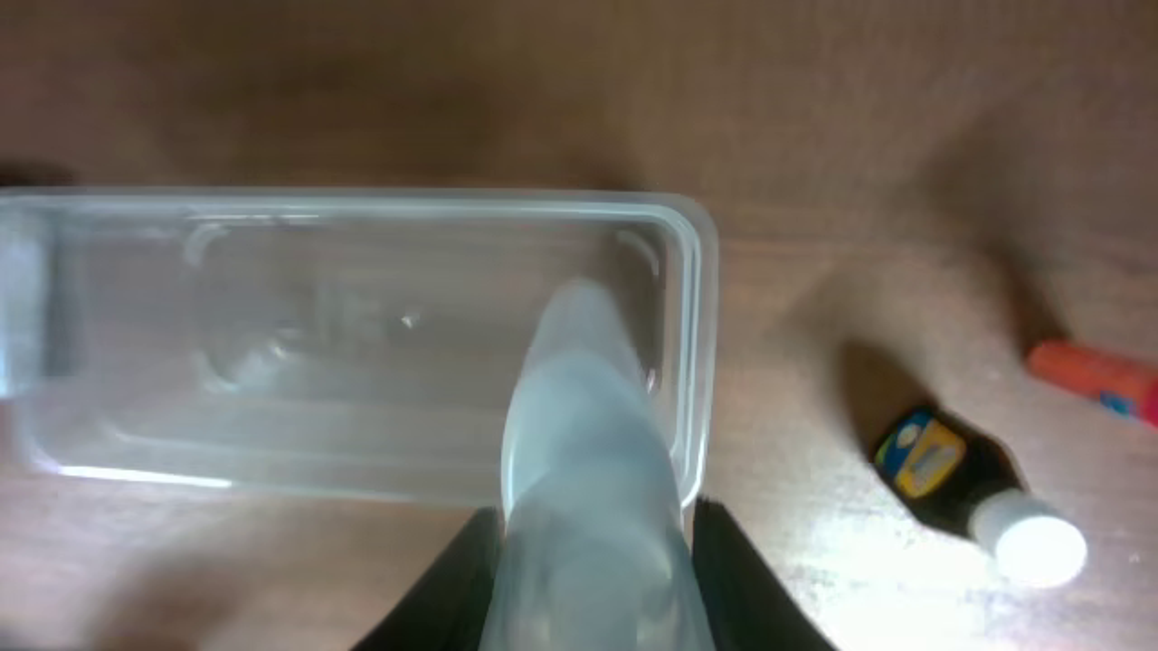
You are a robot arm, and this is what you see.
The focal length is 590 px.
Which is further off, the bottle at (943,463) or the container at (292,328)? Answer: The container.
